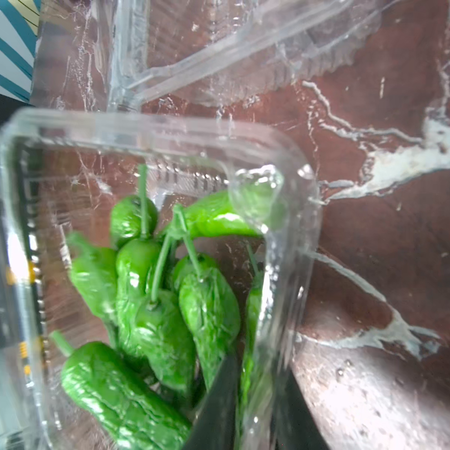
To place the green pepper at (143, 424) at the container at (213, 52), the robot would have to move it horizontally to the right in the image.
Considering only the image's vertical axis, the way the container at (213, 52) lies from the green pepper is up.
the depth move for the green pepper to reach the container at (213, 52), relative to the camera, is farther
